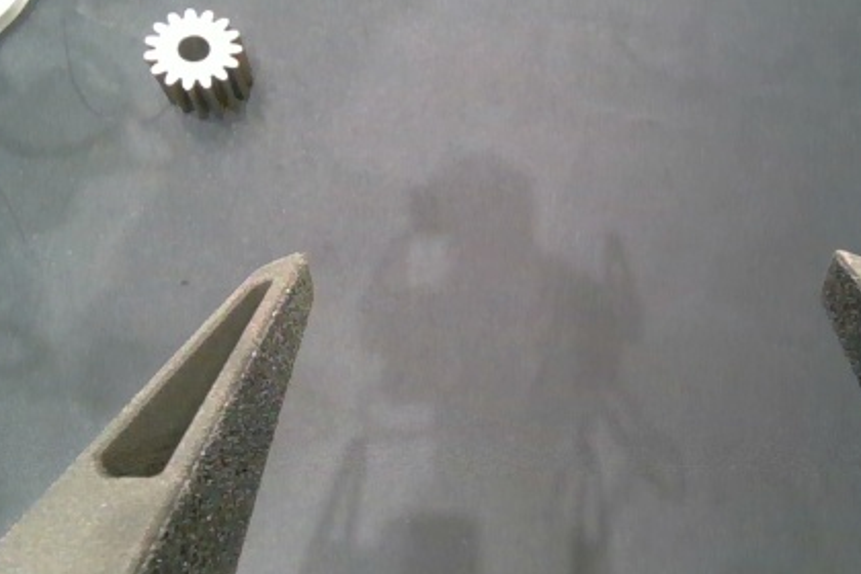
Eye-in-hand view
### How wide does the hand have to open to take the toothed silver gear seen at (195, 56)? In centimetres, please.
The real width of the toothed silver gear seen at (195, 56) is roughly 4.0 cm.

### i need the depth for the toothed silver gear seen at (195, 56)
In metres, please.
The toothed silver gear seen at (195, 56) is at a depth of 0.314 m.

